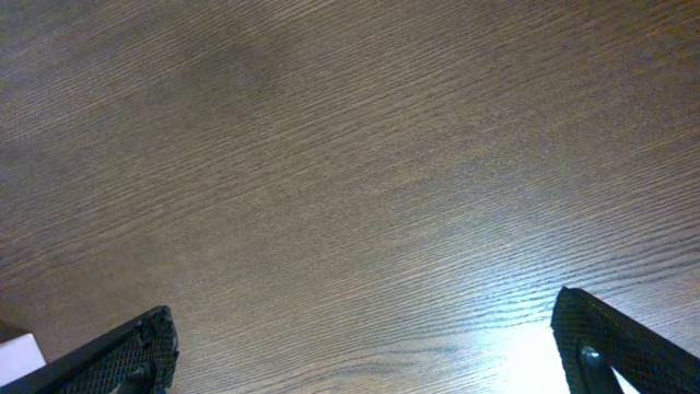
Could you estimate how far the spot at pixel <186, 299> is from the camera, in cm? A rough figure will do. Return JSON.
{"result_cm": 28}
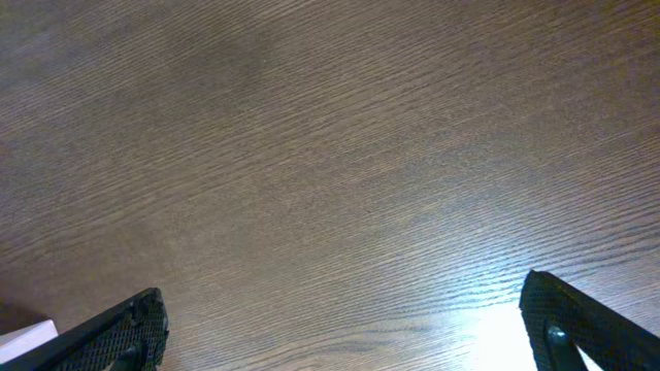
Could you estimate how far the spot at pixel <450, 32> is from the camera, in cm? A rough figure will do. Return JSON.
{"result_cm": 25}
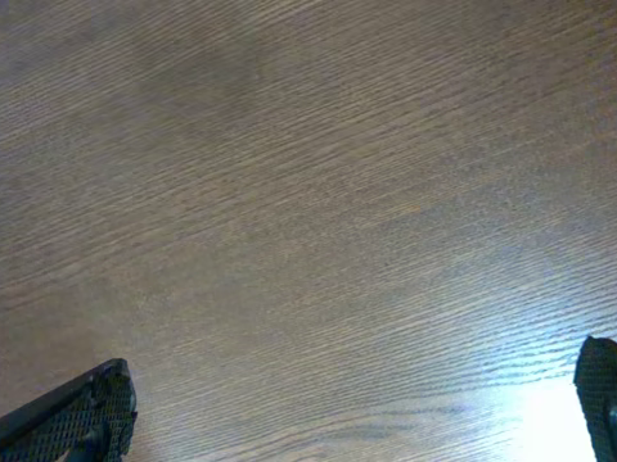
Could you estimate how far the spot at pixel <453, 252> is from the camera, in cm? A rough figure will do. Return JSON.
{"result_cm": 26}
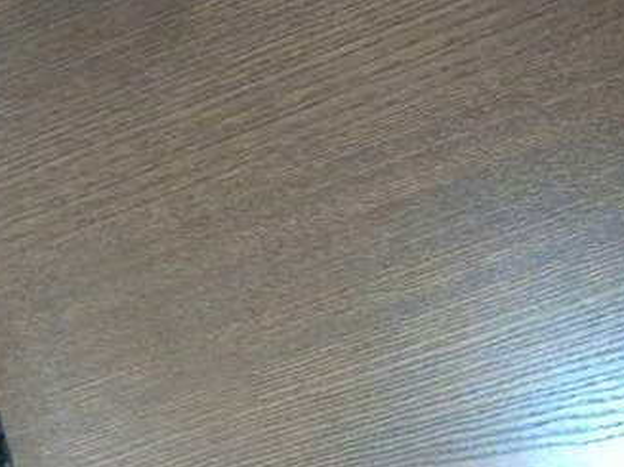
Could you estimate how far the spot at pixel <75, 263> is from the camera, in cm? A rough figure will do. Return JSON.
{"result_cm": 27}
